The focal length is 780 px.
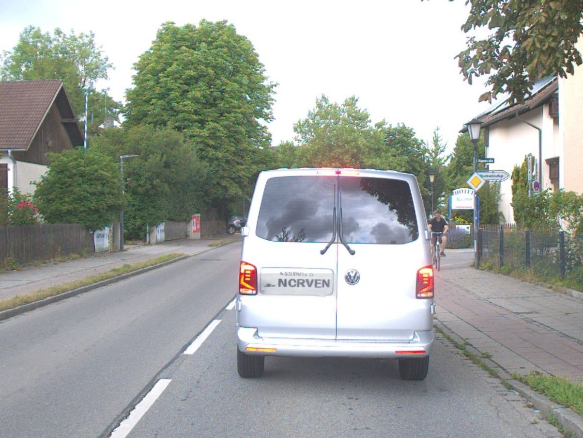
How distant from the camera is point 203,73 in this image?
172 feet

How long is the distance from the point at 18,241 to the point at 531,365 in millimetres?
16106

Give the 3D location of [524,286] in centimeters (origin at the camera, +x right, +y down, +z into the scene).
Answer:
(494, 137, 1643)

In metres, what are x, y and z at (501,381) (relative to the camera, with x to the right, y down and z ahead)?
(2.01, 1.48, 7.41)

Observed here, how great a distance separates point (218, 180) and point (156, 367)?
44.0 m

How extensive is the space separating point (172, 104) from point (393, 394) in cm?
4595

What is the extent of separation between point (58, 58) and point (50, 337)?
42.6 meters

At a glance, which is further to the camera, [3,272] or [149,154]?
[149,154]

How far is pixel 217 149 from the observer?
52.3 m

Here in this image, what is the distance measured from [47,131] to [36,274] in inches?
1146

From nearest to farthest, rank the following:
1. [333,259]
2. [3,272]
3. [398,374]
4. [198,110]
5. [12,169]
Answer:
1. [333,259]
2. [398,374]
3. [3,272]
4. [12,169]
5. [198,110]

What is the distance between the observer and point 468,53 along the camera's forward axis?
9.37 meters

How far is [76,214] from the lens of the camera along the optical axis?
27.1 meters

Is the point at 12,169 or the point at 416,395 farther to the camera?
the point at 12,169

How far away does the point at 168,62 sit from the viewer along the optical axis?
174 ft

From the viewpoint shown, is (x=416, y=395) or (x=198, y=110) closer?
(x=416, y=395)

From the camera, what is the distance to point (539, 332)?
1048 centimetres

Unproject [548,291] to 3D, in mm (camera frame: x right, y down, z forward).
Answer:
(5107, 1369, 15398)

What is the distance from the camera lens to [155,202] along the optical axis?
39.7m

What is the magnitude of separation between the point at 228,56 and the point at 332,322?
5000cm

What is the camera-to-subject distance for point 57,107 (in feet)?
159

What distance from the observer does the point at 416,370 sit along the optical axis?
6.92 meters

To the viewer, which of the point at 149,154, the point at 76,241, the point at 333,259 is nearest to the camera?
the point at 333,259
